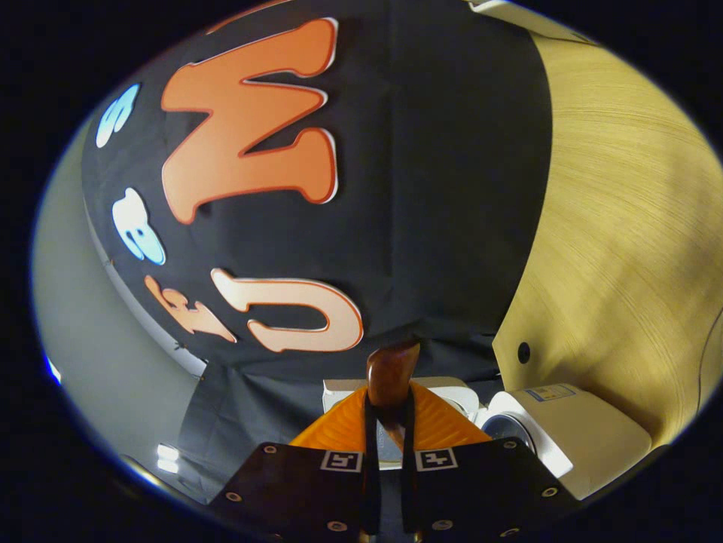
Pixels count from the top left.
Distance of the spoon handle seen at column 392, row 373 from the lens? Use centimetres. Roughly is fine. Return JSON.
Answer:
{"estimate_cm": 10}
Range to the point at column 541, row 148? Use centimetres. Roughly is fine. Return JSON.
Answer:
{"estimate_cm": 25}
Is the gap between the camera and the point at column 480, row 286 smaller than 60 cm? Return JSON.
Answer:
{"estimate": true}
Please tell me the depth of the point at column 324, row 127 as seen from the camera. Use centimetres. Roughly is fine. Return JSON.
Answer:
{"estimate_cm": 24}
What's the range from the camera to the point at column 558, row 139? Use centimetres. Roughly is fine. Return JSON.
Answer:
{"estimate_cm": 24}
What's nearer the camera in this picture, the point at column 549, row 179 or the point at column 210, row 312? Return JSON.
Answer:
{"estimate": "point at column 549, row 179"}
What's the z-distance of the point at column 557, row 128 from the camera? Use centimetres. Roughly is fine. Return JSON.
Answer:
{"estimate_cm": 23}
